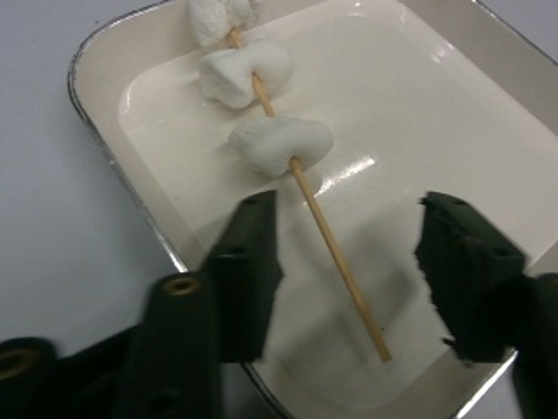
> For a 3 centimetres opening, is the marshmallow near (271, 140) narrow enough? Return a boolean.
true
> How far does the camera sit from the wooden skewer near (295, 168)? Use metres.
0.11 metres
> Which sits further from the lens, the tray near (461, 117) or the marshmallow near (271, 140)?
the tray
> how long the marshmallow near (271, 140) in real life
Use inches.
1 inch
